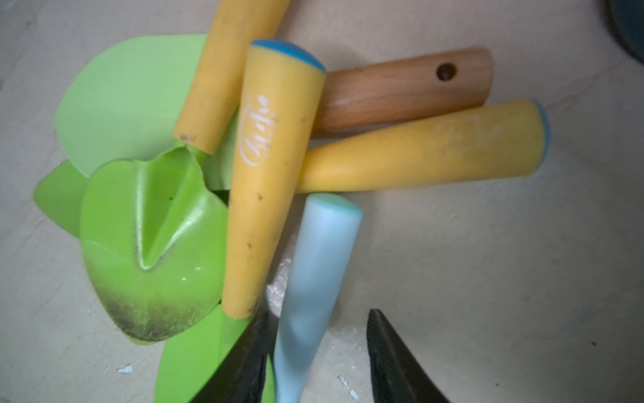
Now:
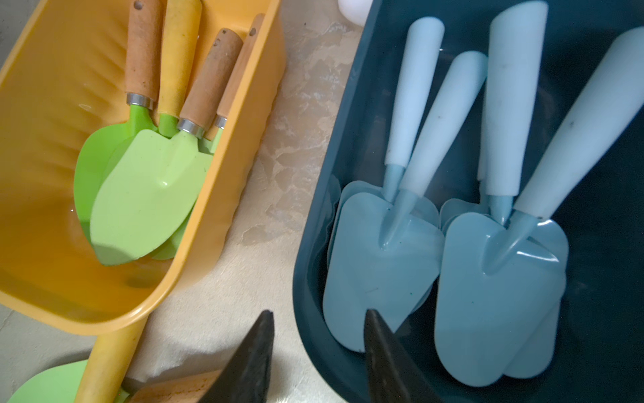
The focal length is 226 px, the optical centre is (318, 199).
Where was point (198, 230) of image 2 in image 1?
out of view
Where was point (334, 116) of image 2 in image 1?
out of view
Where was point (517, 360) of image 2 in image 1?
out of view
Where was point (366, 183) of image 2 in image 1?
out of view
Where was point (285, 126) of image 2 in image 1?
out of view
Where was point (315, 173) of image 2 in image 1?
out of view
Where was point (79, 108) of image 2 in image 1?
out of view
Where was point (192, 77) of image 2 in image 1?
out of view
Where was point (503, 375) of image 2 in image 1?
out of view
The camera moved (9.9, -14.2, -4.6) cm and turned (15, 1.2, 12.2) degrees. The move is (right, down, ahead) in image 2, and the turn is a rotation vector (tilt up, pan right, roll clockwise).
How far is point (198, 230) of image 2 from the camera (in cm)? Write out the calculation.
Same point in image 1: out of view, so can't triangulate
Depth ≈ 12.0 cm
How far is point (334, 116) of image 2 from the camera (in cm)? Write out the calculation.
Same point in image 1: out of view, so can't triangulate
Depth ≈ 19.4 cm
